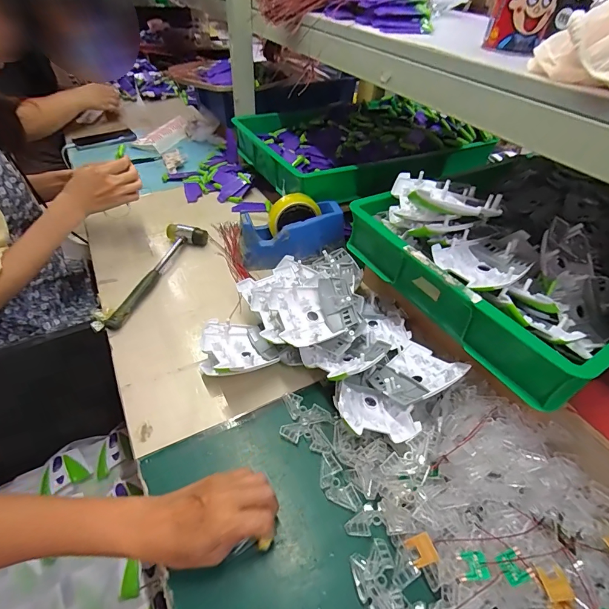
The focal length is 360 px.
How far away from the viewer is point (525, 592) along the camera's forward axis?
0.323 meters

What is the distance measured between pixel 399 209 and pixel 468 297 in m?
0.175

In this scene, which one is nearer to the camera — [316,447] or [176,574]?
[176,574]

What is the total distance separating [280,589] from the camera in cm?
34.5

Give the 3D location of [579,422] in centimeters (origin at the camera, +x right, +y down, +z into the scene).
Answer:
(30.2, 12.9, 39.6)

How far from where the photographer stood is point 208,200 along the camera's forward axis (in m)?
0.878

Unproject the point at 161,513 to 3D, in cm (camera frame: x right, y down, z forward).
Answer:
(-13.3, 19.5, 33.7)

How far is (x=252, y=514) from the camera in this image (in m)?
0.339

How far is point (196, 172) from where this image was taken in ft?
3.144

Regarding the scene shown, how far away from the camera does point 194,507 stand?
34.0 cm

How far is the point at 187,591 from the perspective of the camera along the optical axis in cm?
34.3

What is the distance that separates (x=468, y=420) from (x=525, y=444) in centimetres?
6.2

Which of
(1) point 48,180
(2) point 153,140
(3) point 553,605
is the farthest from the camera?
(2) point 153,140

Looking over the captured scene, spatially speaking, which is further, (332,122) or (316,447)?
(332,122)

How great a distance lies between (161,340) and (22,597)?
48.0cm

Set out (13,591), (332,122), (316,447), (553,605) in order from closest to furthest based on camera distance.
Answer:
(553,605) → (316,447) → (13,591) → (332,122)

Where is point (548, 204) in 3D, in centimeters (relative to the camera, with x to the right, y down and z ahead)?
(39.7, -16.3, 58.7)

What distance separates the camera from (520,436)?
42.1 centimetres

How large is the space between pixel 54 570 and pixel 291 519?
0.513 m

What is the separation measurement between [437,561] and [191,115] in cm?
128.6

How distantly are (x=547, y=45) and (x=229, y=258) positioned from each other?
550 mm

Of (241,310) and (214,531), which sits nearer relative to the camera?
(214,531)

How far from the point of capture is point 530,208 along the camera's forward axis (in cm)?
59.3
